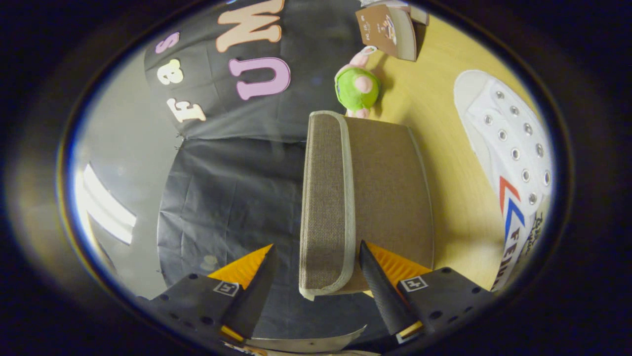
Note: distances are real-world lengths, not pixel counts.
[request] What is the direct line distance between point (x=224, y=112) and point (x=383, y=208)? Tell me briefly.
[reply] Going straight from point (x=224, y=112) to point (x=383, y=208) covers 1124 millimetres.
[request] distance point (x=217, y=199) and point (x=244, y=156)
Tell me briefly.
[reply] The distance of point (x=217, y=199) from point (x=244, y=156) is about 373 millimetres.
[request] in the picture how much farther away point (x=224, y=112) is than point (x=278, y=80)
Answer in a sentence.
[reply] From the viewpoint, point (x=224, y=112) is farther than point (x=278, y=80) by approximately 199 millimetres.
